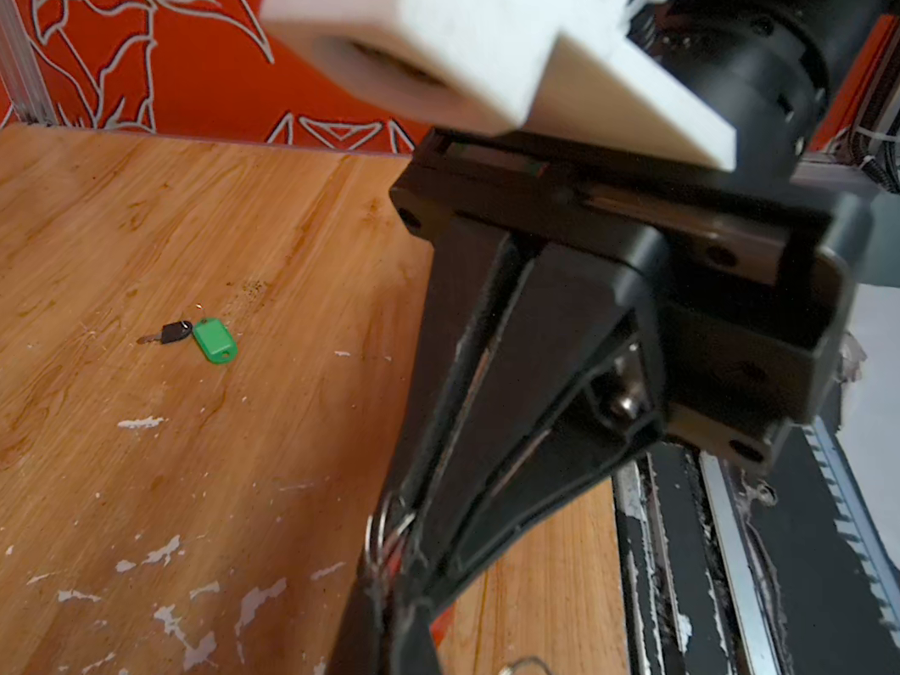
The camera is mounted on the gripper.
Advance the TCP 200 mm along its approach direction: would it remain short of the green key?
yes
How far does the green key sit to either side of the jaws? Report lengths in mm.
left by 124 mm
